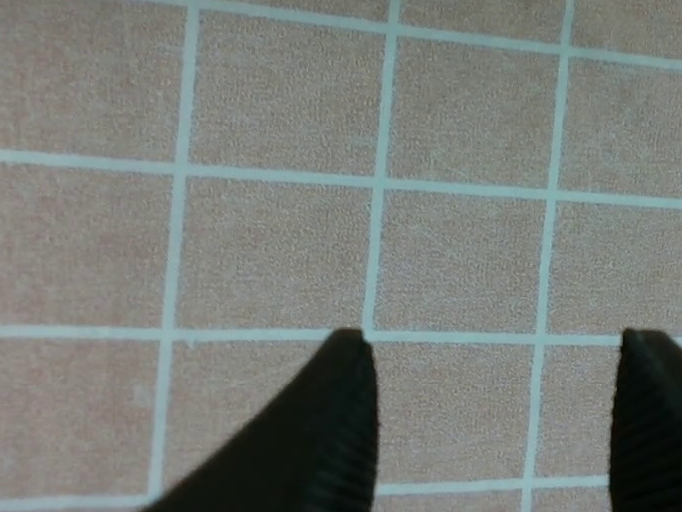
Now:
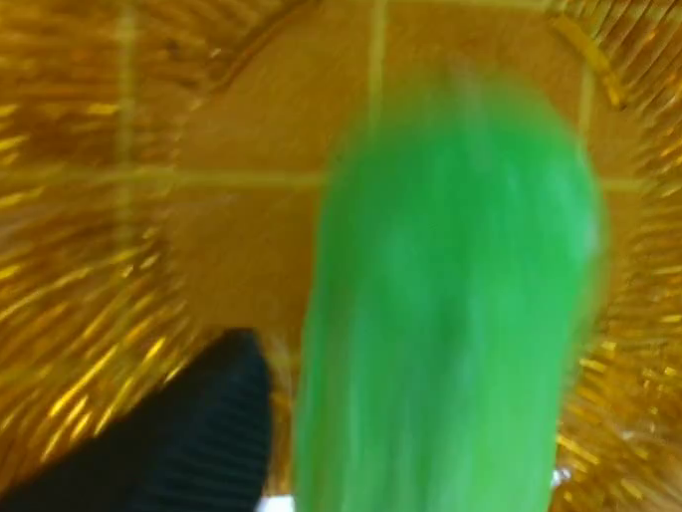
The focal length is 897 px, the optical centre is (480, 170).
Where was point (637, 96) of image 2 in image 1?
out of view
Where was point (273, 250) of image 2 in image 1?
out of view
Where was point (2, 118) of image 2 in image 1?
out of view
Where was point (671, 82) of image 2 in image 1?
out of view
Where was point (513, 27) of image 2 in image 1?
out of view
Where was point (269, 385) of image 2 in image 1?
on the gripper
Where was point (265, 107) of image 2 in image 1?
out of view
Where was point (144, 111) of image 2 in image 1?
out of view
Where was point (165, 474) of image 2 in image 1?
on the gripper
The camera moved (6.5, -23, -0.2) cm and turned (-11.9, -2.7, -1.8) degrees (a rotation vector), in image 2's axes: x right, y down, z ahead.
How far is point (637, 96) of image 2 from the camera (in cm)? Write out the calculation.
Match in image 1: out of view, so can't triangulate
Depth by eye ≈ 21.1 cm
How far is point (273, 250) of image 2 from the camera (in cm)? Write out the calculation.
Match in image 1: out of view, so can't triangulate
Depth by eye ≈ 19.7 cm
